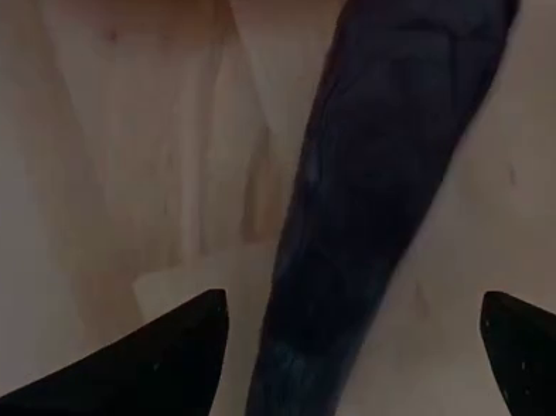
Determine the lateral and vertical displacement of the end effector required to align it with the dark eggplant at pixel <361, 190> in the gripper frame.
Right: 0.1 centimetres; up: 2.5 centimetres.

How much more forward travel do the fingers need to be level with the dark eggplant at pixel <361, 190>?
Approx. 2.5 centimetres.

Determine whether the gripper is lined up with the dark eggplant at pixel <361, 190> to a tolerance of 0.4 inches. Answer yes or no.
no

